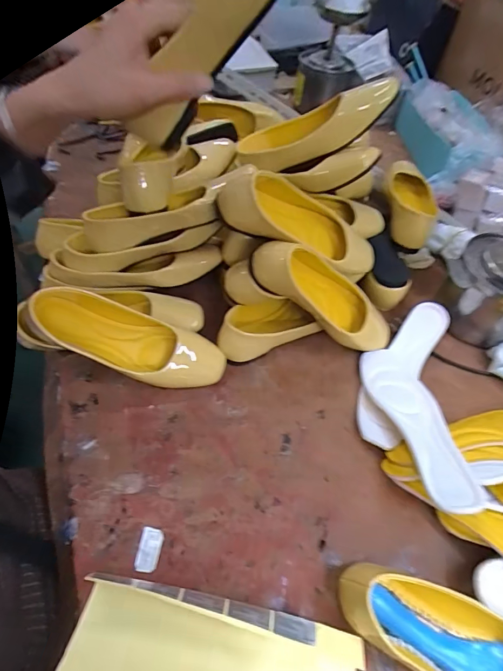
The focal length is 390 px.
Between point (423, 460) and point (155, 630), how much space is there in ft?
1.060

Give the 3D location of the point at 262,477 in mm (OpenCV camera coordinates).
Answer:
(12, 166, 454)

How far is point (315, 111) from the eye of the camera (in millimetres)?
581

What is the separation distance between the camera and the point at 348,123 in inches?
20.21

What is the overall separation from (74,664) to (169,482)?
0.170 meters

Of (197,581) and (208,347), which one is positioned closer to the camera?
(197,581)

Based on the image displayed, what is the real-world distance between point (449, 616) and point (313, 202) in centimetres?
48.5

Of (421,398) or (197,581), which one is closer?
(197,581)

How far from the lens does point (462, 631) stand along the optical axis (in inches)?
14.48

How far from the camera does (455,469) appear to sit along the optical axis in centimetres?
41.5

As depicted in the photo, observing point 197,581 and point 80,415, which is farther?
point 80,415

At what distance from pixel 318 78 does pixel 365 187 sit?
2.191ft

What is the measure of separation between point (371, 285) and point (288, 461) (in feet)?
0.981

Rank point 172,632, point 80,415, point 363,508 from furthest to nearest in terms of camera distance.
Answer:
point 80,415, point 363,508, point 172,632

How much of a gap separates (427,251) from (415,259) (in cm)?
2.5

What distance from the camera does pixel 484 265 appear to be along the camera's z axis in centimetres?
55.2

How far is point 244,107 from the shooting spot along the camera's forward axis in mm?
907

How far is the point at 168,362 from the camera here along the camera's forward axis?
522 millimetres

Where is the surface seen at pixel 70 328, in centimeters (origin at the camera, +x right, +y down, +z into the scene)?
(-23.4, -0.9, 50.1)

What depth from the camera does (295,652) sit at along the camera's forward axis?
1.132 feet

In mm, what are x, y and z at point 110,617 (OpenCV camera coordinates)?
(-132, 264, 363)

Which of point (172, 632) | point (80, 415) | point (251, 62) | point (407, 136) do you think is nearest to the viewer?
point (172, 632)

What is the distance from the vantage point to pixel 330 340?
1.884 feet
